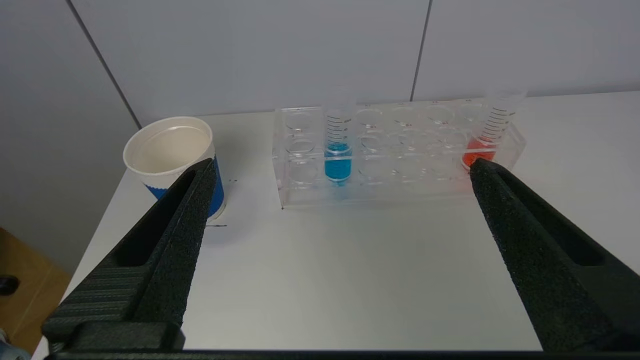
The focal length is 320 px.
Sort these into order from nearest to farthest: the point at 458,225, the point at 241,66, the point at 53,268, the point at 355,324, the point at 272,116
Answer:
1. the point at 355,324
2. the point at 458,225
3. the point at 241,66
4. the point at 272,116
5. the point at 53,268

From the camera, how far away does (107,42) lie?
1.259 feet

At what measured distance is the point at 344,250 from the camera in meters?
0.322

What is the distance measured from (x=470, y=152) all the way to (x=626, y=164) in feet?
0.740

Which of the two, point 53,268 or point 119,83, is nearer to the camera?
point 119,83

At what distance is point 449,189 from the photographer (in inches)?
13.98

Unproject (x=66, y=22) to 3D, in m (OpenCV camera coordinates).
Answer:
(-0.285, -0.176, 0.364)

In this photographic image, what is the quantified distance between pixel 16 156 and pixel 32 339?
34.34 inches

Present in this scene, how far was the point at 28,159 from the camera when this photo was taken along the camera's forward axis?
0.553m

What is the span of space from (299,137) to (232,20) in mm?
156

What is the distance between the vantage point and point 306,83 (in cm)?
43.8

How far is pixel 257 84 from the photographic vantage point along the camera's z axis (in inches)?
17.13

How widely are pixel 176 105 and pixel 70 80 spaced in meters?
0.135

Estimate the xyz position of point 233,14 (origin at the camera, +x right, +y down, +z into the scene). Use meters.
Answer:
(-0.095, -0.185, 0.364)

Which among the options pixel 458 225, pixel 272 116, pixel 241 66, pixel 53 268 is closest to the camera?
pixel 458 225

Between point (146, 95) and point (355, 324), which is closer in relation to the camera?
point (355, 324)

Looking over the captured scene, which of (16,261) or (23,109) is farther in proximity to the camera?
(16,261)

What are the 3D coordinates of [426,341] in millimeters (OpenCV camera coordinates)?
(89, 133, 259)

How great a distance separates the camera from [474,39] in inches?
15.75

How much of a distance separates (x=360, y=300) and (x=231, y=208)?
0.174 metres

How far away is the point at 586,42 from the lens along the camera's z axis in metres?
0.411

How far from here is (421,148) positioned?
331 millimetres

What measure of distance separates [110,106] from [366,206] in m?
0.391
